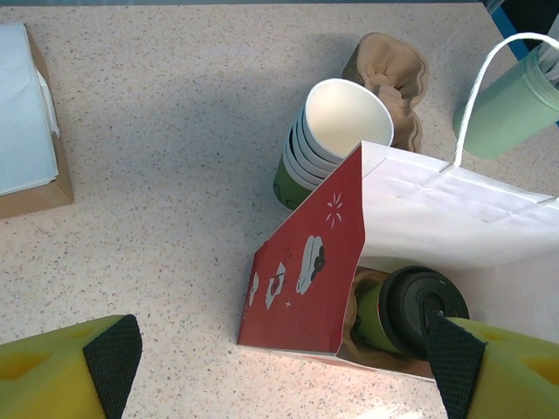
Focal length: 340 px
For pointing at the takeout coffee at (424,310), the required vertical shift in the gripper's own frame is down.
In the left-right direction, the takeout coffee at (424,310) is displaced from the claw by 5.0 inches right.
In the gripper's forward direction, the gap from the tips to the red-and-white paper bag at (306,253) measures 4.8 inches.
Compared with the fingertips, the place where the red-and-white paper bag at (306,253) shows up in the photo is higher.
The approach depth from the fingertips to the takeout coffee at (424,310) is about 6.6 inches.
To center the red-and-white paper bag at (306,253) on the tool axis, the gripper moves 0.6 inches right and 2.2 inches down.
